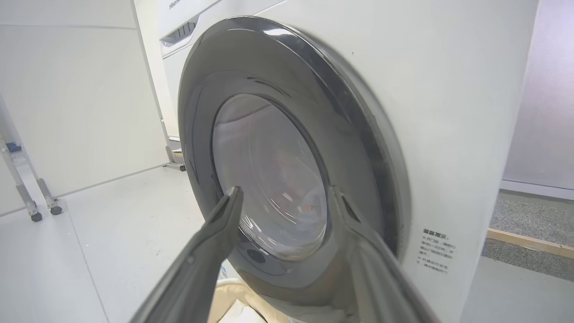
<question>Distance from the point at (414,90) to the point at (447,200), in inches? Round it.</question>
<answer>4 in</answer>
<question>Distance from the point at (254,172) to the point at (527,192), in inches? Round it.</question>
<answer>42 in</answer>
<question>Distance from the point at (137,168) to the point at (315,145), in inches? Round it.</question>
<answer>88 in</answer>
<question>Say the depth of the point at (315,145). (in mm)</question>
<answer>258 mm</answer>
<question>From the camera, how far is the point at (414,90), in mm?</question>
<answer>200 mm</answer>
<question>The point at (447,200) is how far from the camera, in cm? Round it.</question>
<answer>21 cm</answer>
